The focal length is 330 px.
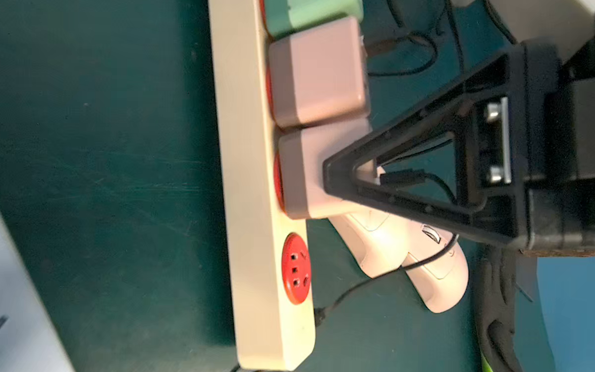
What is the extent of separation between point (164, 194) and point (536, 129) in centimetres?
15.8

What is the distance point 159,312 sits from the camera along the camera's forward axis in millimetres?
160

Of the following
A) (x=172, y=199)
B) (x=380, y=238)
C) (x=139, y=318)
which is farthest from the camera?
(x=380, y=238)

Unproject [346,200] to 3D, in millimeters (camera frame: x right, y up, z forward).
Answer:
(22, -8, 156)

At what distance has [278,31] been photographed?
16.9 cm

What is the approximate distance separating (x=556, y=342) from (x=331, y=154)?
0.656 meters

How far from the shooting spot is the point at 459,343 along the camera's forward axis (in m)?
0.359

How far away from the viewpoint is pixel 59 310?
0.134 meters

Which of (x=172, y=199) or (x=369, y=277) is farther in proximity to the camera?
(x=369, y=277)

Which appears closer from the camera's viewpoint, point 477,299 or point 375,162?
point 375,162

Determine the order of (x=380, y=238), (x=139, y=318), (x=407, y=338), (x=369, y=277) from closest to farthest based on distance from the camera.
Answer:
(x=139, y=318)
(x=380, y=238)
(x=369, y=277)
(x=407, y=338)

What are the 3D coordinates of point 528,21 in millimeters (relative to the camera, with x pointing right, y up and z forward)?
(87, 58, 139)

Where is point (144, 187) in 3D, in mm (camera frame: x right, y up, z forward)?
(-78, -2, 165)

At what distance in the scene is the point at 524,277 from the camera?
1.678ft

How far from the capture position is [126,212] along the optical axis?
0.158 meters

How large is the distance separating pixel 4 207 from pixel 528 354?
63.5 centimetres

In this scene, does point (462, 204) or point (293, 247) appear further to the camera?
point (293, 247)

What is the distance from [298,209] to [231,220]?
3.5 centimetres

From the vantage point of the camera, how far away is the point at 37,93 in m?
0.143

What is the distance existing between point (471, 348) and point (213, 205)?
0.351 m

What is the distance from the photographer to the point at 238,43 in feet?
0.554

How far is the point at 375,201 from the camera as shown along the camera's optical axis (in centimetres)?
14.7

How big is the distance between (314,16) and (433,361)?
12.24 inches
